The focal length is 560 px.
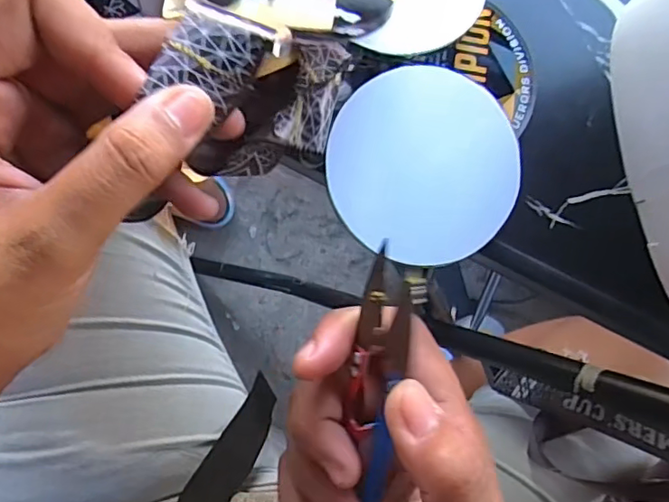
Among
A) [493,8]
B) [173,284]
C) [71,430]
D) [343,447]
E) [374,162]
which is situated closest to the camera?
[343,447]

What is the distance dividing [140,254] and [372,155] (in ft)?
0.87

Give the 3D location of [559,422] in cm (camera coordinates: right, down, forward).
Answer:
(18.5, 14.1, 46.2)

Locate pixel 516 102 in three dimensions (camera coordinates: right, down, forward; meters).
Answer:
(0.073, -0.060, 0.227)

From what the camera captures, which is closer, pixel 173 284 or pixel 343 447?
pixel 343 447

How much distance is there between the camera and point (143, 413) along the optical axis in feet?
1.24

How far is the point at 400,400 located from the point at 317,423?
0.127 ft

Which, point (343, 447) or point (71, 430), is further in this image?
point (71, 430)

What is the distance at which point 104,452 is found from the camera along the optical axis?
361mm

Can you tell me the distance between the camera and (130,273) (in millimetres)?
405

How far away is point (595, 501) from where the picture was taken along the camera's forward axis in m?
0.43

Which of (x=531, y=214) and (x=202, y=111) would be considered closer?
(x=202, y=111)

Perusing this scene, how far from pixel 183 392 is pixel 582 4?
0.34 meters

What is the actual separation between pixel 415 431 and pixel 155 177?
96 mm

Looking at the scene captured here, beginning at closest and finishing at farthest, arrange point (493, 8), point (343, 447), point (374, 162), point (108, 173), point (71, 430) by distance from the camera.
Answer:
1. point (108, 173)
2. point (343, 447)
3. point (374, 162)
4. point (493, 8)
5. point (71, 430)

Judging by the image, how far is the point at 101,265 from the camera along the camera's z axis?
39.0cm

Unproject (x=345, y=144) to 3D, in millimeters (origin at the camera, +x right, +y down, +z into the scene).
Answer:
(4, -39, 204)

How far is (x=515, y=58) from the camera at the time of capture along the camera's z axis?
0.752 feet

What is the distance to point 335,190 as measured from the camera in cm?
20.4

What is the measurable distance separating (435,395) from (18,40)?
0.15 metres

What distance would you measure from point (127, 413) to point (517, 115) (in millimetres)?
305

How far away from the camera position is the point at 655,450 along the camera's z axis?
375 millimetres

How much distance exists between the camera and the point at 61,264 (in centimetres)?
14.5
